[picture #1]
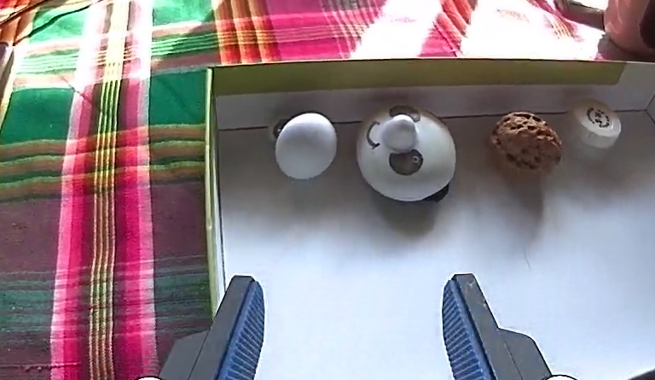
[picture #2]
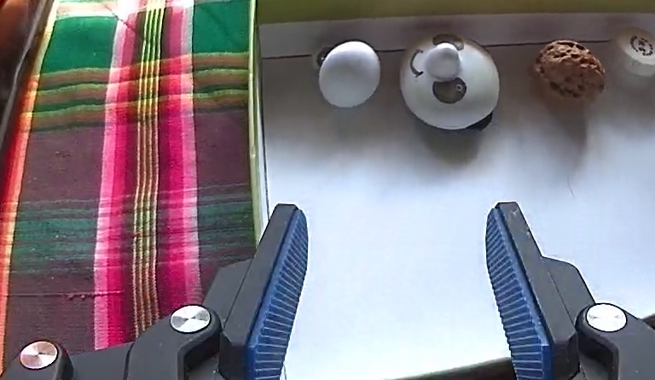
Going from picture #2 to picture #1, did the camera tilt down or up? Up.
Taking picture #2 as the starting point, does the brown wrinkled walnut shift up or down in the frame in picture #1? Down.
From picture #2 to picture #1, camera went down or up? Up.
